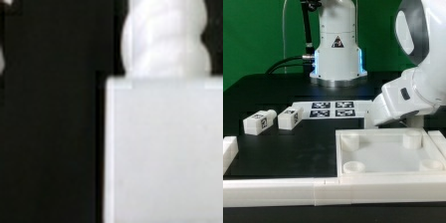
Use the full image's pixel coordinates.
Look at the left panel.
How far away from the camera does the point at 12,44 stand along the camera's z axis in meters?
0.12

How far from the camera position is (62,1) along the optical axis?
12.1 cm

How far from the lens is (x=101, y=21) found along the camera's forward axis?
0.12 m

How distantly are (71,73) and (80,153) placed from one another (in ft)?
0.05

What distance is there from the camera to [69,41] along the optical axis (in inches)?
4.59

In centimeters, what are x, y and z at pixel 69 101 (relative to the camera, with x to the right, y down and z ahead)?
(-1.3, -0.2, 11.1)

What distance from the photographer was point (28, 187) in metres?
0.10

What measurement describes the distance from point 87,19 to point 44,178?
33 millimetres

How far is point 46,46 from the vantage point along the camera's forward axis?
4.56 inches

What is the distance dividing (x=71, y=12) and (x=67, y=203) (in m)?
0.04

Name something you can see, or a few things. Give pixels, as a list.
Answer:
- leg [181,153]

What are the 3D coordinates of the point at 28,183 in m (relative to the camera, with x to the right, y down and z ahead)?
(-0.023, 0.011, 0.104)

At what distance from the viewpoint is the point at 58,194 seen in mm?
104

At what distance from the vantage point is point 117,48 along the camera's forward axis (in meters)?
0.12
